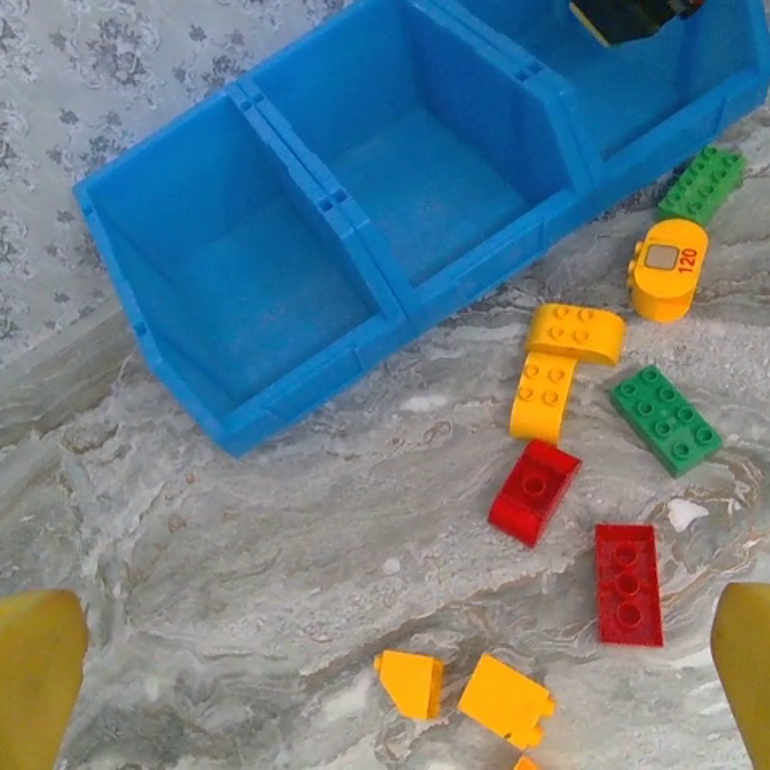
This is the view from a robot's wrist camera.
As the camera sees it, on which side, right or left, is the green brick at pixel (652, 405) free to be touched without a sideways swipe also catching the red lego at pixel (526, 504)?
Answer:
right
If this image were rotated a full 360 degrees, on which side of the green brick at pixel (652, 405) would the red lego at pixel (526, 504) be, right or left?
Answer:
left
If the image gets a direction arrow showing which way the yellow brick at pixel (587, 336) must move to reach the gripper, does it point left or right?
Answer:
left
